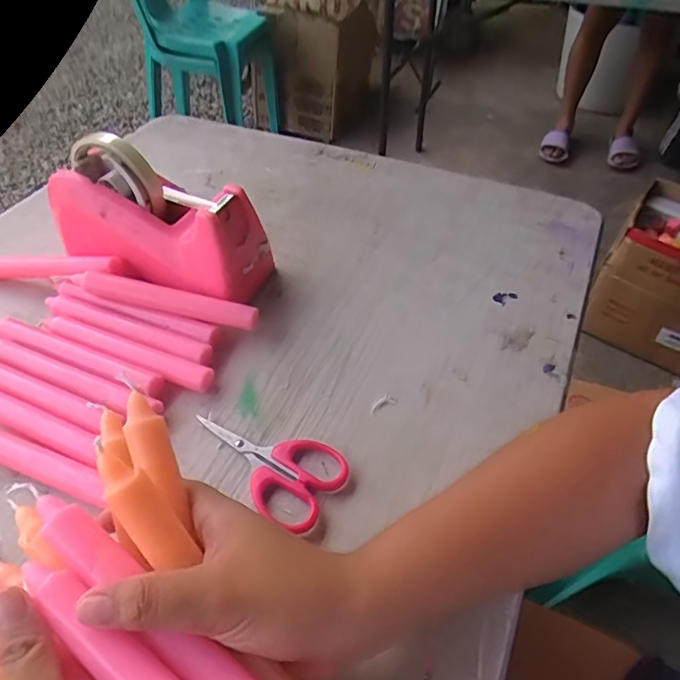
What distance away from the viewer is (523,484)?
280 mm

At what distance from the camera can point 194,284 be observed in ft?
1.379

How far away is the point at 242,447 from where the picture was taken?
35.1 centimetres

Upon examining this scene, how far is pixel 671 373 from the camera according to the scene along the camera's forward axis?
133.5cm

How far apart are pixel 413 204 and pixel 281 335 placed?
0.709 ft

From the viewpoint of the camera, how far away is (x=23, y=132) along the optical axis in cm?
205.7

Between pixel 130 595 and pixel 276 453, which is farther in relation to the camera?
pixel 276 453

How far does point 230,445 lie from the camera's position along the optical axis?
353mm

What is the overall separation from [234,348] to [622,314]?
1.224 metres

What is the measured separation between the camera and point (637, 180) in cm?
230.1

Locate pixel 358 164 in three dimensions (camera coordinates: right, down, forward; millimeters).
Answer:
(21, -205, 602)

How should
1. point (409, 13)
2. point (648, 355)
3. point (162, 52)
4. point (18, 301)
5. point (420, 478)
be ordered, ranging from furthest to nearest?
point (409, 13) > point (162, 52) > point (648, 355) > point (18, 301) > point (420, 478)

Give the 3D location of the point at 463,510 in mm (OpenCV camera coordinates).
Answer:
(64, 89, 268)

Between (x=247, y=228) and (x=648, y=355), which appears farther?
(x=648, y=355)

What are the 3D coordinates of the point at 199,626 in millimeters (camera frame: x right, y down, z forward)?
(-56, 114, 205)

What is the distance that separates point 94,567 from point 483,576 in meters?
0.184

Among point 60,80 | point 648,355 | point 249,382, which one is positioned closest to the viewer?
point 249,382

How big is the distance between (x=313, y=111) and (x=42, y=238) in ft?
5.471

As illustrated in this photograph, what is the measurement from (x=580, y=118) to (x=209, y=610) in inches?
104.20

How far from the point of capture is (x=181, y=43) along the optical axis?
1605mm

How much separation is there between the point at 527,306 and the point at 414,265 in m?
0.107

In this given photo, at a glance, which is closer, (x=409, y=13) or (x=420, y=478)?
(x=420, y=478)

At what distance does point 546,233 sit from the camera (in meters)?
0.517
